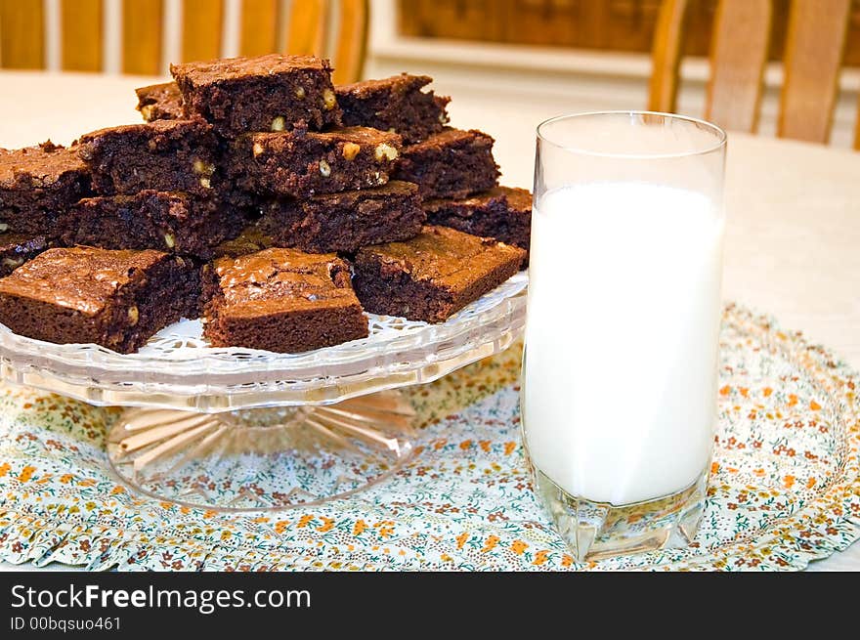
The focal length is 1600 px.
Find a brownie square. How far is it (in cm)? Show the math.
Pixel: (152, 223)
Edge pixels: (66, 221), (244, 223)
Size in pixels = √((244 - 66)² + (223 - 221)²) = 178 px
Real size ≈ 6.8 cm
Depth = focal length × real size / size in pixels = 1600 × 6.8 / 178 = 61.1 cm
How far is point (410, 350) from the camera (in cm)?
57.3
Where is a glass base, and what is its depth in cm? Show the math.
Pixel: (263, 452)
Edge pixels: (110, 461), (409, 441)
Size in pixels = √((409 - 110)² + (461 - 441)²) = 300 px
Real size ≈ 12.0 cm
Depth = focal length × real size / size in pixels = 1600 × 12.0 / 300 = 64.0 cm
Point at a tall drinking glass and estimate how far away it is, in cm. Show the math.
Pixel: (623, 326)
Edge pixels: (616, 553), (631, 111)
Size in pixels = √((631 - 616)² + (553 - 111)²) = 442 px
Real size ≈ 14.7 cm
Depth = focal length × real size / size in pixels = 1600 × 14.7 / 442 = 53.2 cm
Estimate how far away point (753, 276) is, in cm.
77.0
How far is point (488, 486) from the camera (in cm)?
60.6
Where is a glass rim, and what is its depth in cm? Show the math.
Pixel: (636, 156)
Edge pixels: (537, 129), (726, 139)
Size in pixels = √((726 - 537)² + (139 - 129)²) = 189 px
Real size ≈ 6.3 cm
Depth = focal length × real size / size in pixels = 1600 × 6.3 / 189 = 53.3 cm
